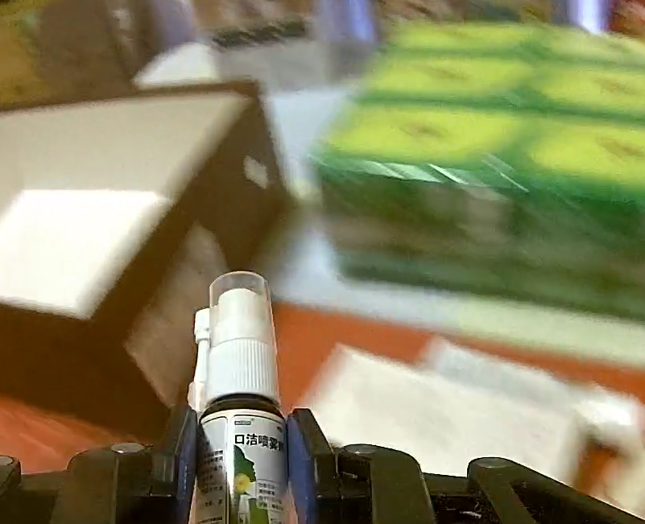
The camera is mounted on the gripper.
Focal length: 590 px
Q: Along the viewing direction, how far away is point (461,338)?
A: 377 mm
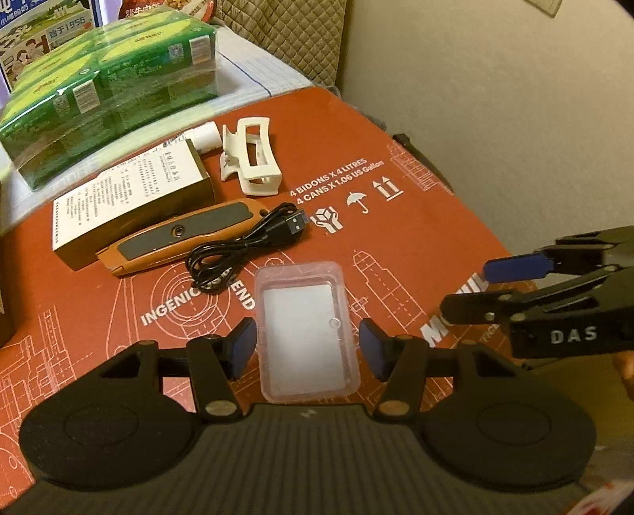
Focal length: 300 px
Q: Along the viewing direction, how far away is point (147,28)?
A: 249 mm
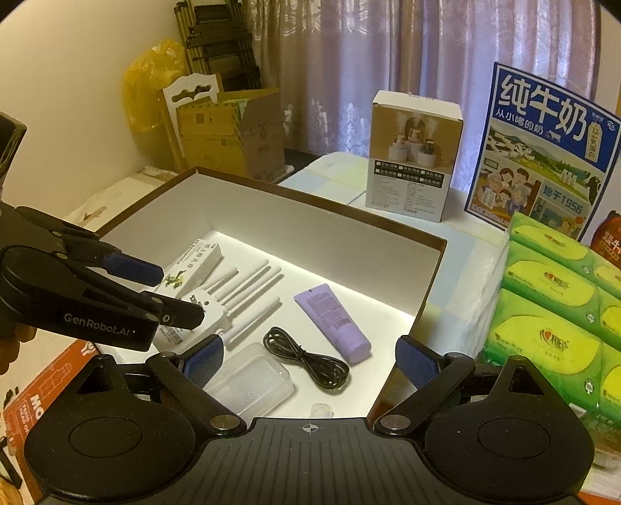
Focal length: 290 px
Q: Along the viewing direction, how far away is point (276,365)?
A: 289 mm
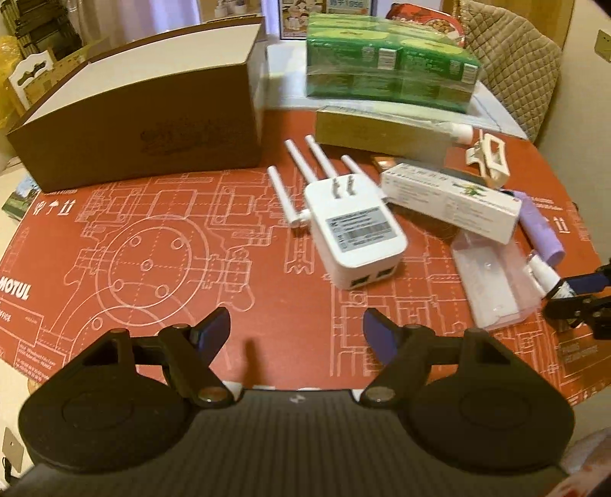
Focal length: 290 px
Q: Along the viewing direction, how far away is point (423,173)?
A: 237 mm
